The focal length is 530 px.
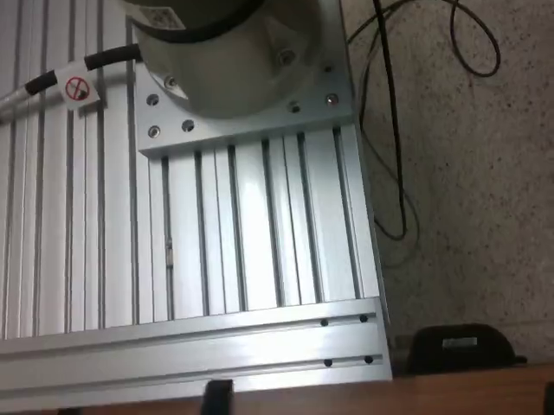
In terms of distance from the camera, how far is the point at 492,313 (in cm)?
114.0

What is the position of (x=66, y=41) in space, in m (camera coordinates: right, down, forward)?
(-0.206, -0.165, 0.526)

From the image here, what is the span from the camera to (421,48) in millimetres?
1352

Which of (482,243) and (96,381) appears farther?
(482,243)

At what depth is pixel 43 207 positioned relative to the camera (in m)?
0.482

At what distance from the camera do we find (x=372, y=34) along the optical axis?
1380 mm

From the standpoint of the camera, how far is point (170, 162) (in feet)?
1.512

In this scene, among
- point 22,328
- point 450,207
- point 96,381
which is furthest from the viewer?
point 450,207

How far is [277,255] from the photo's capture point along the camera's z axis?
0.423 metres

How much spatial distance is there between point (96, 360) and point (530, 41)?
1265mm

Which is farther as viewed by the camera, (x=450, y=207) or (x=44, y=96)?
(x=450, y=207)

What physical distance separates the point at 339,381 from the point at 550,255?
3.069 feet

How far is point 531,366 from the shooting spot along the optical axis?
16.40 inches

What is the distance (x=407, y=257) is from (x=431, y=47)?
546 millimetres

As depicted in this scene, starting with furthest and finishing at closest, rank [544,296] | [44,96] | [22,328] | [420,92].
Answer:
[420,92] > [544,296] > [44,96] > [22,328]

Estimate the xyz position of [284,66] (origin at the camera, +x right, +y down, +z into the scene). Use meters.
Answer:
(0.006, -0.110, 0.408)

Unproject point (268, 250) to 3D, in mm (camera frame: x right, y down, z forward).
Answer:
(-6, 33, 421)

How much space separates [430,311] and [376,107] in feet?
1.684

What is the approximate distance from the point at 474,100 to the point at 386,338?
1.047 meters

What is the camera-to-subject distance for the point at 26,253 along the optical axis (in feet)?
1.555

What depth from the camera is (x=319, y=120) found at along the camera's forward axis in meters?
0.423

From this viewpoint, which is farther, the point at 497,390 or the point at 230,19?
the point at 497,390

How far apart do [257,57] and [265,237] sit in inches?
5.47
